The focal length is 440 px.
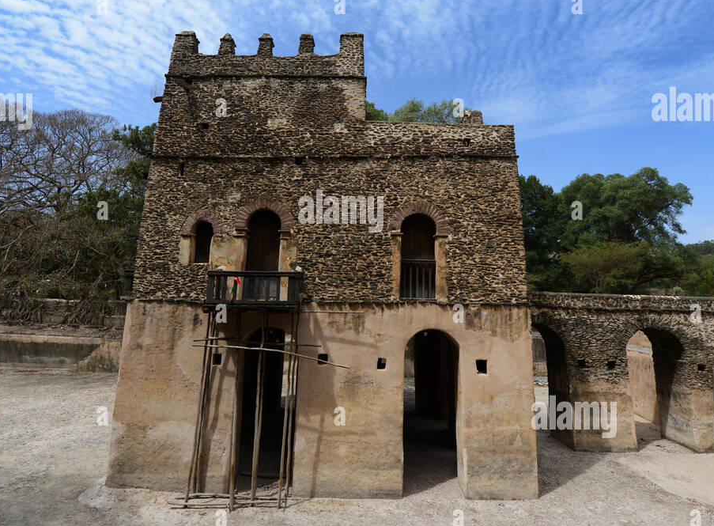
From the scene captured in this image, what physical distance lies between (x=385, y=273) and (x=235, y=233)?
13.6 feet

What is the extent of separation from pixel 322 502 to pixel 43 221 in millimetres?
26161

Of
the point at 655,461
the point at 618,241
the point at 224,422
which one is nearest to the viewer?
the point at 224,422

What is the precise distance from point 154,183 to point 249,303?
4.60m

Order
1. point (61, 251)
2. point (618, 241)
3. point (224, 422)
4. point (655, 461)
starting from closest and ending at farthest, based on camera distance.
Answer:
point (224, 422), point (655, 461), point (61, 251), point (618, 241)

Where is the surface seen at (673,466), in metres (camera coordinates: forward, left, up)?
(14.33, -9.77, -6.27)

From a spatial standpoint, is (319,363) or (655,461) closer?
(319,363)

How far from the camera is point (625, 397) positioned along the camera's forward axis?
51.1ft

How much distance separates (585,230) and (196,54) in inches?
1518

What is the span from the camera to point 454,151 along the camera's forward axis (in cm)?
1230

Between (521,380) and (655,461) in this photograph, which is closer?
(521,380)

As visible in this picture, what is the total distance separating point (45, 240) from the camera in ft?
83.8

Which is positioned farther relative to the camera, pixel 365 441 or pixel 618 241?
pixel 618 241

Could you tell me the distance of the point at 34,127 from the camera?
1359 inches

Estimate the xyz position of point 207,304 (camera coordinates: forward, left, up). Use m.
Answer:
(10.80, 3.70, -1.02)

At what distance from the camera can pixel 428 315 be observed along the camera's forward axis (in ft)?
38.3

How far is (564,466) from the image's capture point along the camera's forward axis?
13936 millimetres

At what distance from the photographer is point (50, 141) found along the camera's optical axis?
34331mm

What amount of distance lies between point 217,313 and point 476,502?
793cm

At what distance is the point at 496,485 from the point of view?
37.3 ft

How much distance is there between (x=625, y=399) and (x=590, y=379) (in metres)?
1.52

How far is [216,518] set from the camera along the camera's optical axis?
9.92 meters

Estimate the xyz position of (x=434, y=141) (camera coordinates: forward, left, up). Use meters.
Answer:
(12.38, -2.15, 3.44)
